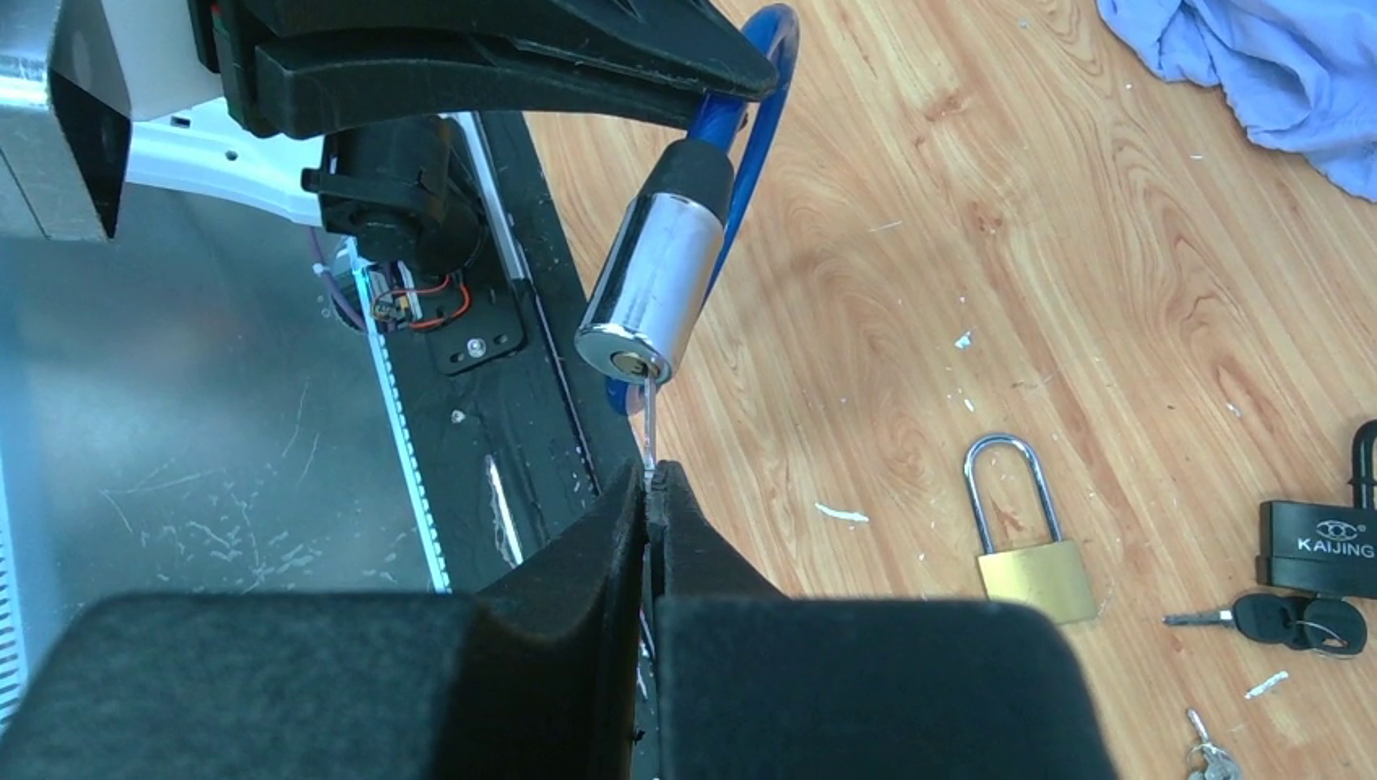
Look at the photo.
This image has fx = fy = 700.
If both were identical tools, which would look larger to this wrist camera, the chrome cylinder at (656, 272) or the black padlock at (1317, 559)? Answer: The chrome cylinder
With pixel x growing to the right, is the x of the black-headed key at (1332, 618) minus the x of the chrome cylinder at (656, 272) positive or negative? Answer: Positive
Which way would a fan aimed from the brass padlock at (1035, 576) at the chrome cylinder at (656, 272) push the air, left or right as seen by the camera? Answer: Left
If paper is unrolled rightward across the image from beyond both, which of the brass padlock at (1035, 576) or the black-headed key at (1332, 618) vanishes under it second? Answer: The black-headed key
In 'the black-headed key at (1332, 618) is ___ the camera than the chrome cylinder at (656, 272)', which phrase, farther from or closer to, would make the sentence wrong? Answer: Closer to
